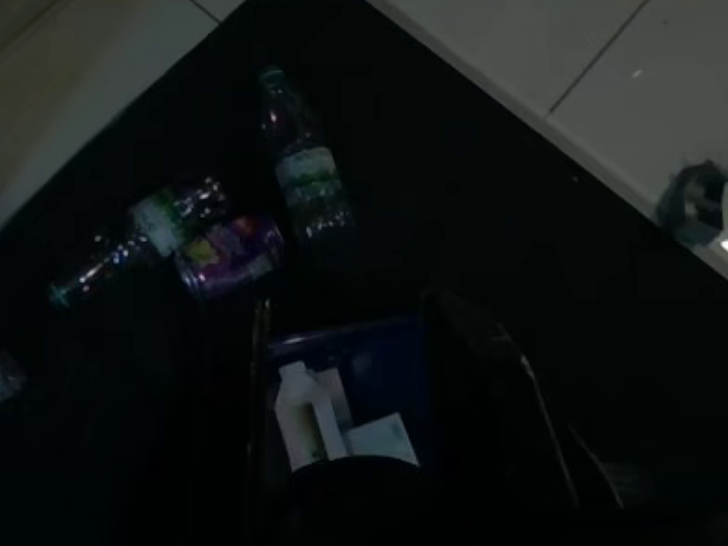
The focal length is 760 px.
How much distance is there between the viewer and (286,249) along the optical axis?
0.780 meters

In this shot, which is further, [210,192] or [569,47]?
[569,47]

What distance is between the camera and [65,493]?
70.0 cm

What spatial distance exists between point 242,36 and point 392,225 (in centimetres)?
27.8

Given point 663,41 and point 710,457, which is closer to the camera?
point 710,457

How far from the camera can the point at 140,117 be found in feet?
2.621

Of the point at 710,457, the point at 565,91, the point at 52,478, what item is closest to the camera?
the point at 52,478

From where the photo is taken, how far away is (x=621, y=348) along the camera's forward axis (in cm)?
80.0

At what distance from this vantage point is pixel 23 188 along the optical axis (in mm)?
767

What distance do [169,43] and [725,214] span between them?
639 mm

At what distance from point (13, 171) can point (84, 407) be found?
0.864 feet

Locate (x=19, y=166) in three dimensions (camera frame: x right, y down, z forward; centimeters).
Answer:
(-36.8, -11.3, 77.3)

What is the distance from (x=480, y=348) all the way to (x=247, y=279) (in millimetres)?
656

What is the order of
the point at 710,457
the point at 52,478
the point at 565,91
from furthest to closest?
the point at 565,91, the point at 710,457, the point at 52,478

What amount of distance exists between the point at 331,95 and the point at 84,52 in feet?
0.931

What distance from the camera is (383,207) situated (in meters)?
0.806

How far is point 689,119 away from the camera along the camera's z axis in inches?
34.87

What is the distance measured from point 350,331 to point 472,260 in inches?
6.46

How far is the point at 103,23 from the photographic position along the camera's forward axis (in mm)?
828

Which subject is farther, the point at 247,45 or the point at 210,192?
the point at 247,45

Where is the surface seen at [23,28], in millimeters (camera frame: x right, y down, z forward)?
(-389, -278, 815)

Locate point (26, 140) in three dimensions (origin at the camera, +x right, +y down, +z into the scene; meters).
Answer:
(-0.365, -0.142, 0.782)

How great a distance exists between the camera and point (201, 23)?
33.13 inches
